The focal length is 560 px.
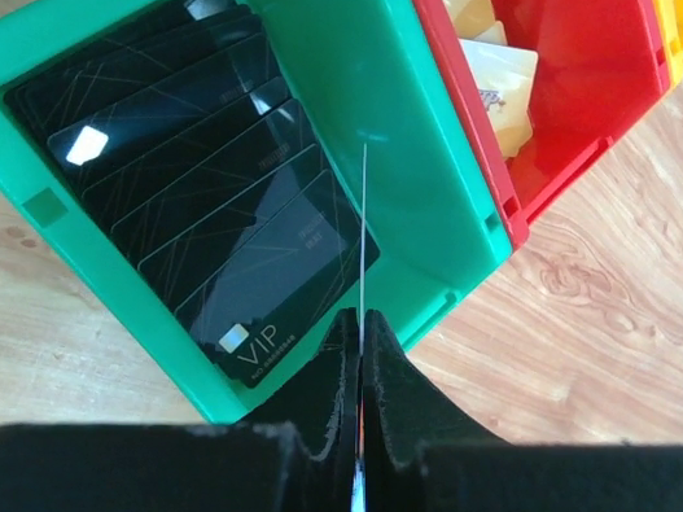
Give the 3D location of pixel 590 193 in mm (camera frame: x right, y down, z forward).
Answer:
(163, -41, 360)

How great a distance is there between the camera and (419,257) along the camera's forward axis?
0.24 metres

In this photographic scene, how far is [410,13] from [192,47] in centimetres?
8.2

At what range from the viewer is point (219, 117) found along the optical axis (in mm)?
210

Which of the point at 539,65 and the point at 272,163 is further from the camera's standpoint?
the point at 539,65

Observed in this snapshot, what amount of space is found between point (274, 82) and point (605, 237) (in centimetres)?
26.9

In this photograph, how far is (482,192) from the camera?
19.5 centimetres

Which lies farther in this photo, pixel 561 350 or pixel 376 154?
pixel 561 350

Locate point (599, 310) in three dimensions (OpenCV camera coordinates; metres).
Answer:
(0.184, 0.039, 0.390)

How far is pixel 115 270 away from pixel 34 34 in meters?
0.06

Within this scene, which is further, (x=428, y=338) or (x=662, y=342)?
(x=662, y=342)

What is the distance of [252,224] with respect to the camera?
0.738ft

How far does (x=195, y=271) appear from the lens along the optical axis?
0.21 meters

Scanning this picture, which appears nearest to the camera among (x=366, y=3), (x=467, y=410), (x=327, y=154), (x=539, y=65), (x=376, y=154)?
(x=366, y=3)

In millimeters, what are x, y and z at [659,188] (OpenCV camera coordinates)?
(236, -50, 404)

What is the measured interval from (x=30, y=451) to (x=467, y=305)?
0.975 ft

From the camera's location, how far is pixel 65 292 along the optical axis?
8.01 inches

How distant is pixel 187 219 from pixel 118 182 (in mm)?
27

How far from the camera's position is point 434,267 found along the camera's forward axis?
0.24m

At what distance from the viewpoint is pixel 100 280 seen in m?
0.14

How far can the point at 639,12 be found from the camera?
0.23 metres

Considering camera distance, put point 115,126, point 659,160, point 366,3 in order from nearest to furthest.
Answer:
point 366,3, point 115,126, point 659,160

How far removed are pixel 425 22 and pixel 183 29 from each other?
8.7 cm
